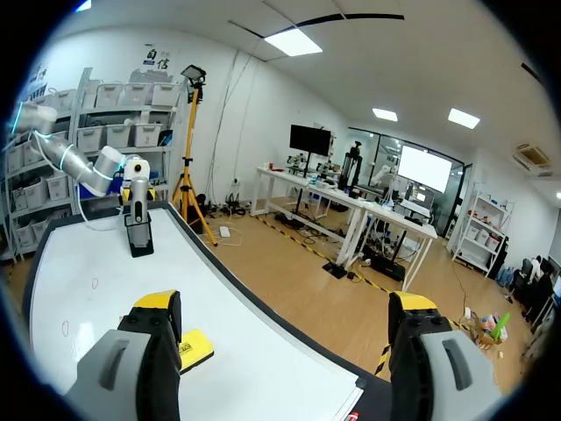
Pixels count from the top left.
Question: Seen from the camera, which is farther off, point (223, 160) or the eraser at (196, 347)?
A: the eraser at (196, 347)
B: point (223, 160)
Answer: B

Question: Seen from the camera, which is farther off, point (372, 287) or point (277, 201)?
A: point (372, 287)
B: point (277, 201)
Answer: B

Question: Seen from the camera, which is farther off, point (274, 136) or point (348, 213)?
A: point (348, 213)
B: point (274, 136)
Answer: A

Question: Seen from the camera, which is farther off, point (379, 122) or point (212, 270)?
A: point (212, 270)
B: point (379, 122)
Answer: B

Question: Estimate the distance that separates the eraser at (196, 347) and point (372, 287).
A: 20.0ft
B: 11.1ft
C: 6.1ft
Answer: C

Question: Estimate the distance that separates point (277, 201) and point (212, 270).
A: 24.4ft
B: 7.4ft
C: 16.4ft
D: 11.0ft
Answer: D

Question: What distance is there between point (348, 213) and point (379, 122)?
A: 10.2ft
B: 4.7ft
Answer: A

